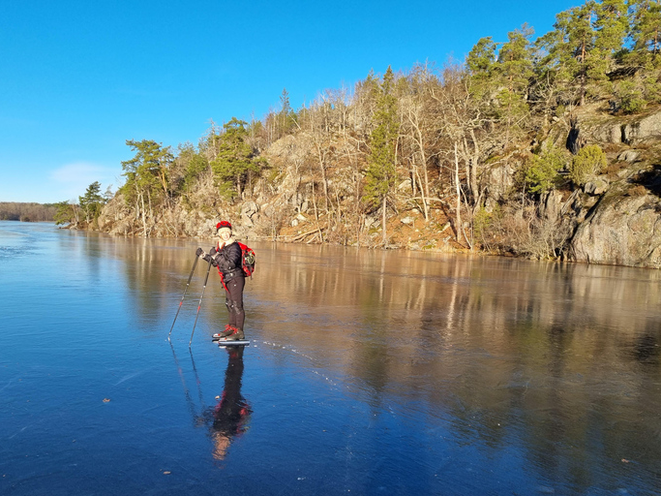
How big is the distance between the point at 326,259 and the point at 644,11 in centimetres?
5560

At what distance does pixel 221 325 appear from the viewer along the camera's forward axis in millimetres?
9388

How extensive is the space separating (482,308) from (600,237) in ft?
84.3

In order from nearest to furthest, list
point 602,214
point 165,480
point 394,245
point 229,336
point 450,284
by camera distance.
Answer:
point 165,480 < point 229,336 < point 450,284 < point 602,214 < point 394,245

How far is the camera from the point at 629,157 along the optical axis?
3633 centimetres

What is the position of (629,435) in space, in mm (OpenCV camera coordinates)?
(3193, 2000, 4687)

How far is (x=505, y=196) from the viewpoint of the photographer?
44.4 meters

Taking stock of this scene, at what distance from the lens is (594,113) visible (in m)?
44.9

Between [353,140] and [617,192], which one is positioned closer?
[617,192]

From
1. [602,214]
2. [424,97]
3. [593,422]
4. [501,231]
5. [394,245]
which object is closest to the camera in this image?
[593,422]

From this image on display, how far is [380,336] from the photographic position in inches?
347

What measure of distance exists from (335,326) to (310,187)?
195 feet

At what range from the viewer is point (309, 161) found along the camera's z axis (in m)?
73.0

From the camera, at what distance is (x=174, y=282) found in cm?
1553

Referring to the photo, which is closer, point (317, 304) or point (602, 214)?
point (317, 304)

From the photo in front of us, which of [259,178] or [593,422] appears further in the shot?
[259,178]

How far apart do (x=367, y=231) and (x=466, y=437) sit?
166 feet

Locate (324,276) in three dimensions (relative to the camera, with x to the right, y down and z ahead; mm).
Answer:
(-263, 1257, 19249)

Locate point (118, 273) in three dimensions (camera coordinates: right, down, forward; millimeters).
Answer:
(-8470, 1022, 17354)

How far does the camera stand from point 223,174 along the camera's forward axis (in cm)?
7317

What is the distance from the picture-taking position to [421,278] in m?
19.7

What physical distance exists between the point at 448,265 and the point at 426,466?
24.5 meters

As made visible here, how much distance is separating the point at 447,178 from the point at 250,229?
1193 inches
